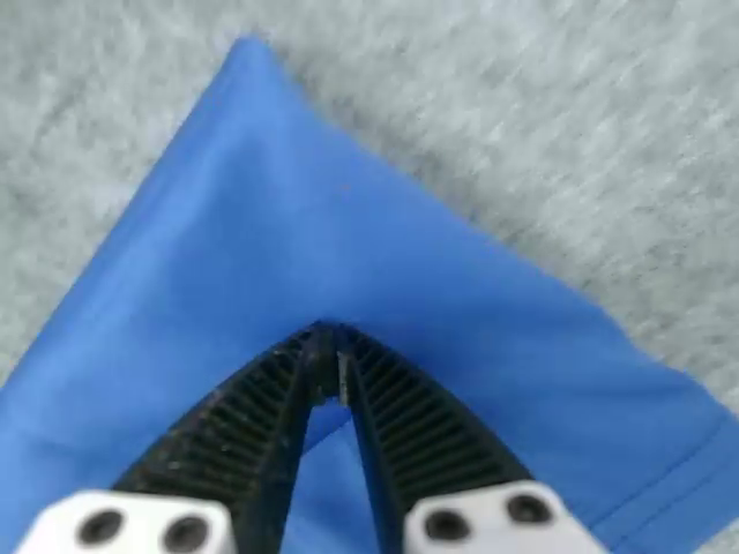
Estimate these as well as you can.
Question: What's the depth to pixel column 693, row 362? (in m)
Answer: 0.152

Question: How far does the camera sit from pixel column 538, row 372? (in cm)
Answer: 14.3

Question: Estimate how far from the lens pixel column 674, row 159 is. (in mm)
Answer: 131

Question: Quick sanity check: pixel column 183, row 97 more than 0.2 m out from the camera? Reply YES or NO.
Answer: NO.

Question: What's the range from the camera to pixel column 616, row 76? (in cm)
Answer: 12.3

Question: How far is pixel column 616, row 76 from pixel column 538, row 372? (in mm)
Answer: 76

